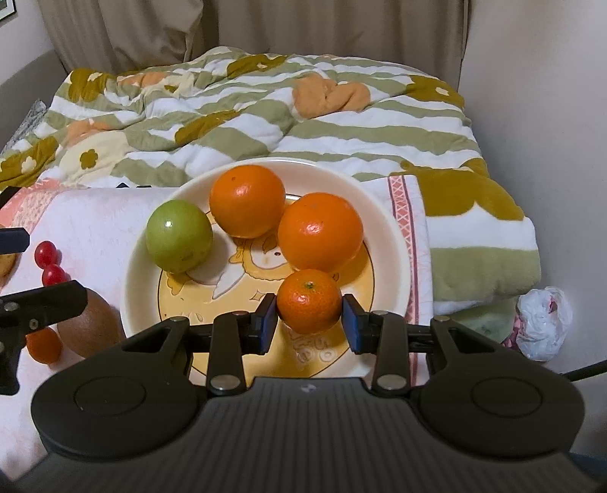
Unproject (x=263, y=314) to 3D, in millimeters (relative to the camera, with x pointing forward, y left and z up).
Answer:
(113, 18, -33)

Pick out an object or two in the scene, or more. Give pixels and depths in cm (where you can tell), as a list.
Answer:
- white bag (542, 325): 39.7 cm
- cream plate (394, 242): 18.4 cm
- small mandarin (309, 299): 12.9 cm
- kiwi (90, 325): 14.8 cm
- green apple (178, 235): 17.3 cm
- small orange fruit (43, 345)

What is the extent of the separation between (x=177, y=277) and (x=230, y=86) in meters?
0.812

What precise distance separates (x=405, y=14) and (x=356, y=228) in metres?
1.228

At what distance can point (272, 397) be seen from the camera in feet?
0.173

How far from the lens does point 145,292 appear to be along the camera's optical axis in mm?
180

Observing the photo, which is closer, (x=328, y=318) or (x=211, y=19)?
(x=328, y=318)

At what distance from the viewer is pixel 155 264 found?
0.199m

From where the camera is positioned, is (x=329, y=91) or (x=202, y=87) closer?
(x=329, y=91)

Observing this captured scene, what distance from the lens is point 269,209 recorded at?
198mm

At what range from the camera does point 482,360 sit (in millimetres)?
58

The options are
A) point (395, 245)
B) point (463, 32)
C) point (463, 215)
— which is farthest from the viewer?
point (463, 32)

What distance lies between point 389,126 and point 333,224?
1.808 feet

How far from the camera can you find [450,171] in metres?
0.407

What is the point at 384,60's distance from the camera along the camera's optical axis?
1084 millimetres

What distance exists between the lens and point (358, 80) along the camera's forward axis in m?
0.766

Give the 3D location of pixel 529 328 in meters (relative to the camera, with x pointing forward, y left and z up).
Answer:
(0.410, -0.440, -0.189)

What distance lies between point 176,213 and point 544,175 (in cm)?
73.9
